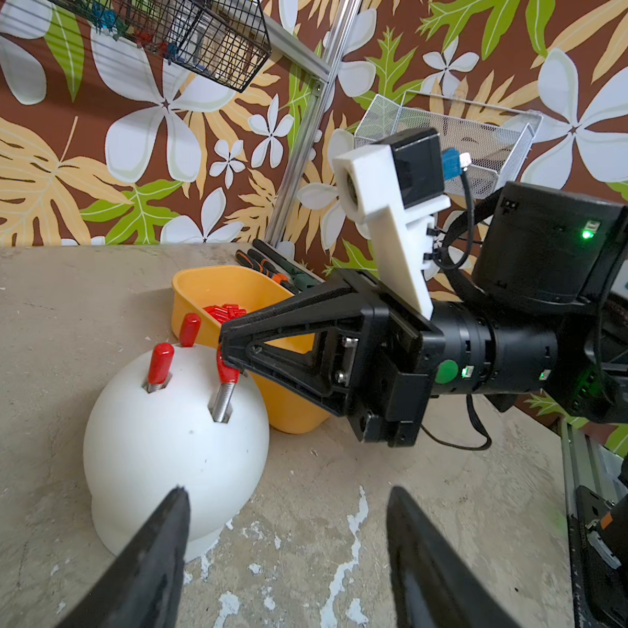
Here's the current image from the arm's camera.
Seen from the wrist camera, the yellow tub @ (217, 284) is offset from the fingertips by 4.1 inches to the left.
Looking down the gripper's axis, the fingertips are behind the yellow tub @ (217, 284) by 15.6 inches.
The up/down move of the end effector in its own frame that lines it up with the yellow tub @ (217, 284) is 4.2 inches down.
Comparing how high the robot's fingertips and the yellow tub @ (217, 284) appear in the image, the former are lower.
